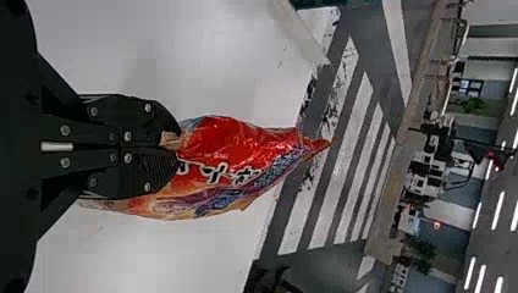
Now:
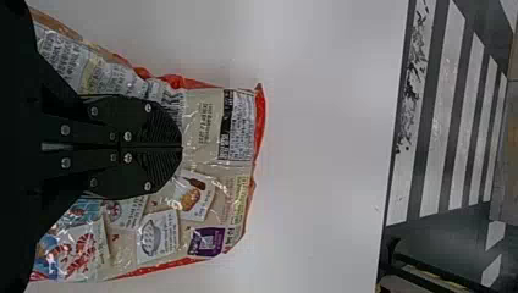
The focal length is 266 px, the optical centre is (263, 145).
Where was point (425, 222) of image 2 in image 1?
[312, 254]
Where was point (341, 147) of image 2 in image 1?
[219, 221]
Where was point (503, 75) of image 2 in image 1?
[393, 138]
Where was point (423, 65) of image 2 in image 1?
[334, 120]
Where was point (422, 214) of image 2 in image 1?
[310, 246]
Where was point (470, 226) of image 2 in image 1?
[348, 259]
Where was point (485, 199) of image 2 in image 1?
[363, 237]
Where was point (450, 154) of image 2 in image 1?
[343, 197]
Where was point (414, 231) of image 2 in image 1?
[301, 261]
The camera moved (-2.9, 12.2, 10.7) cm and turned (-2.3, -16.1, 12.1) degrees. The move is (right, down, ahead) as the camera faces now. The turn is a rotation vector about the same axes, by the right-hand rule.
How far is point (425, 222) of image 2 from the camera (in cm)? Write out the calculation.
Same point in image 1: (312, 254)
Lens distortion: small
With the camera's turn undone = (312, 254) rotated by (2.3, 16.1, -12.1) degrees = (418, 231)
Shift in y = 231 - 222 = 9 px, too small to triangulate
Depth ≈ 281.5 cm
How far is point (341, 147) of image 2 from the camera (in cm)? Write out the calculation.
Same point in image 1: (219, 221)
Lens distortion: small
With the camera's turn undone = (219, 221) rotated by (2.3, 16.1, -12.1) degrees = (309, 209)
Shift in y = 209 - 147 = 62 px
Pixels from centre = 209 - 145 = 64 px
Depth = (focal length × move down - pixels from centre × move ahead) / shift = (266 × 12.2 - 64 × 10.7) / 62 = (3245.2 - 684.8) / 62 = 2560.4 / 62 = 41.3 cm
